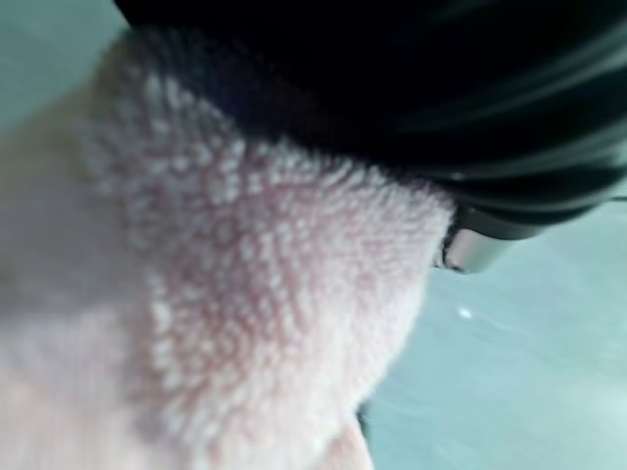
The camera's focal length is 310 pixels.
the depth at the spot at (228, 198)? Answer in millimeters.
78mm
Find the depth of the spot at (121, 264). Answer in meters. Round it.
0.07m
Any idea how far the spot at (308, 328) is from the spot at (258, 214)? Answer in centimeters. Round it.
4cm
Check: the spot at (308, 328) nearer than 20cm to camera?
Yes
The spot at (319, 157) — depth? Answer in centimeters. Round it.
8cm
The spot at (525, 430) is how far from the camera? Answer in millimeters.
342mm
